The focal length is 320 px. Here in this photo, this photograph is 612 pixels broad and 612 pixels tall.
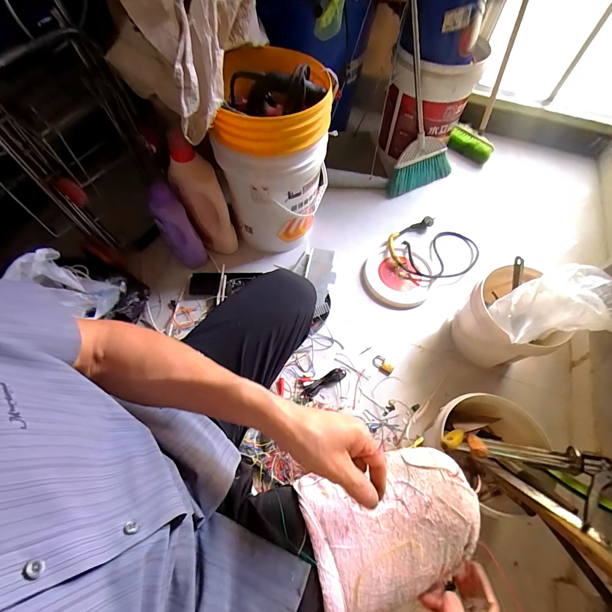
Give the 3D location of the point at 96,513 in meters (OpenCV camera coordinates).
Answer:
(-0.161, 0.160, 0.247)

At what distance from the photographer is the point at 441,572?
1.281 ft

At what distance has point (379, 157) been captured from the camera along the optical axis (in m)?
1.412

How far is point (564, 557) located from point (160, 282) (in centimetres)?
124.3

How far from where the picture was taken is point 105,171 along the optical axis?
0.796 metres

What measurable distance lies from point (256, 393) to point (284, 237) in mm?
743

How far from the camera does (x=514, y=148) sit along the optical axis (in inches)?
59.50

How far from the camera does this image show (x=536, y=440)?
709mm

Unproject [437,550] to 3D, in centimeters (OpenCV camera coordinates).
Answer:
(15.4, 28.4, 37.4)

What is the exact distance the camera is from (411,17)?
90.4 cm

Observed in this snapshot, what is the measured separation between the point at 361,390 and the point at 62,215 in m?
0.885

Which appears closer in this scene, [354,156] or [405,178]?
[405,178]

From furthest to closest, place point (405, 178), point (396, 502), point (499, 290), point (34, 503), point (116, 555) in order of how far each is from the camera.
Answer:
point (405, 178), point (499, 290), point (396, 502), point (116, 555), point (34, 503)

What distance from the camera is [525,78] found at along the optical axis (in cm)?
125.0

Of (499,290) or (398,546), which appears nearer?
(398,546)

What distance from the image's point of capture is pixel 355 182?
1227 mm

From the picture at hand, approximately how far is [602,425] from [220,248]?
1.168 m

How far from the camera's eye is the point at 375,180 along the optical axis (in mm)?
1235

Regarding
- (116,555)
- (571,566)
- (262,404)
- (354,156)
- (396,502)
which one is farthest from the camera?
(354,156)

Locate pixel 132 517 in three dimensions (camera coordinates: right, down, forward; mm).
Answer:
(-144, 175, 266)

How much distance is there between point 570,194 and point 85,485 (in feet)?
6.609

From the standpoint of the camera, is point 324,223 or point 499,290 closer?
point 499,290

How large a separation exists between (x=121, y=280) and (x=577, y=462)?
1105 millimetres
